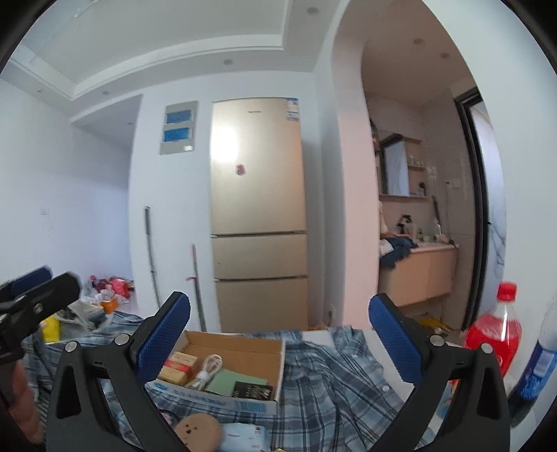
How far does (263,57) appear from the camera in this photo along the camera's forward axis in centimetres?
141.5

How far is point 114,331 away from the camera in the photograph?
1.255 ft

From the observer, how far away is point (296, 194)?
3.786ft

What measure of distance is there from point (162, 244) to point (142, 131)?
109.5cm

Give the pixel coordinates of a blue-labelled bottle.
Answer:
(532,369)

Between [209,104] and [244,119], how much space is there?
79.4 cm

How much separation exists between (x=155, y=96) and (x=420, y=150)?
2.71 meters

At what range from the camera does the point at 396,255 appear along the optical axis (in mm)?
1236

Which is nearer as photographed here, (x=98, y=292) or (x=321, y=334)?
(x=321, y=334)

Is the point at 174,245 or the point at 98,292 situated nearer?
the point at 174,245

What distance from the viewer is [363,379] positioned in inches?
10.29

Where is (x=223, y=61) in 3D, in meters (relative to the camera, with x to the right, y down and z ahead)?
(-0.482, -1.530, 1.422)

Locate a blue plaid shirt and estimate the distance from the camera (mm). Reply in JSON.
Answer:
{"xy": [335, 374], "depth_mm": 298}

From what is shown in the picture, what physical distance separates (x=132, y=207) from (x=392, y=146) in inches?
97.84

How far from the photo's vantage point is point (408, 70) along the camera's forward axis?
1.18 m

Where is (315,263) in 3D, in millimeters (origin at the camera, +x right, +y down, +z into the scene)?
(314, 257, 1719)

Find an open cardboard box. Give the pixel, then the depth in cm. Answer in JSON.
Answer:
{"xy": [239, 347], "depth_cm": 42.3}

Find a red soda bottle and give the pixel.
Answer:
(494, 334)

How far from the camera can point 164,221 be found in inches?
63.49

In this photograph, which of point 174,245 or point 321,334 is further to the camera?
point 174,245

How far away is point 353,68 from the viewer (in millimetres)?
1167
